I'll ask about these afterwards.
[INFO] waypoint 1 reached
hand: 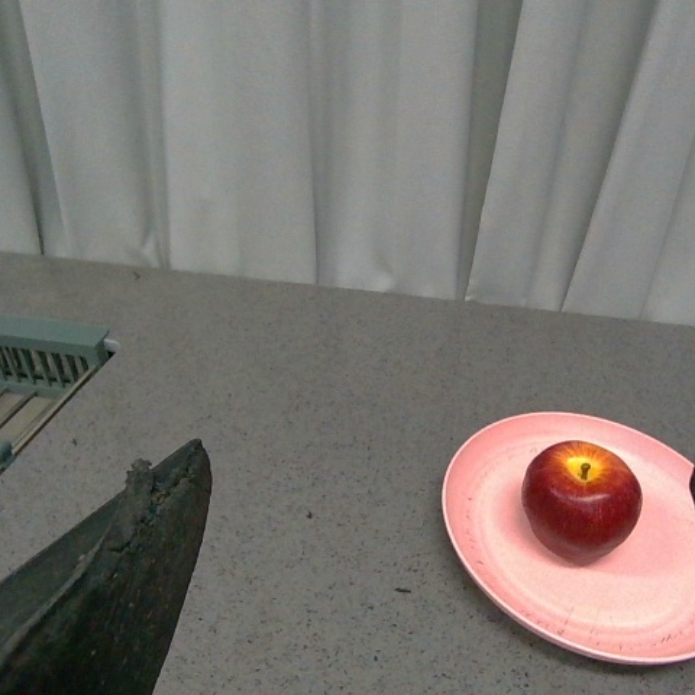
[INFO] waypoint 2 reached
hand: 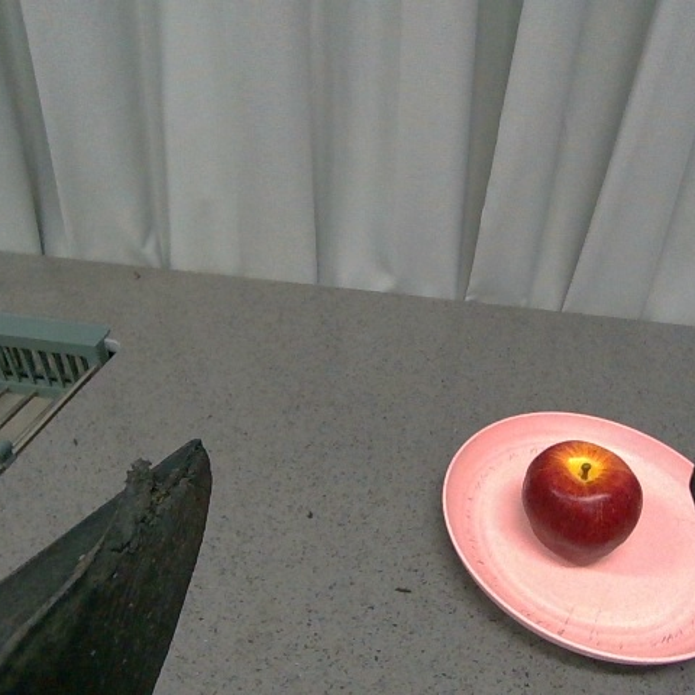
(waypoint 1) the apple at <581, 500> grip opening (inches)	3
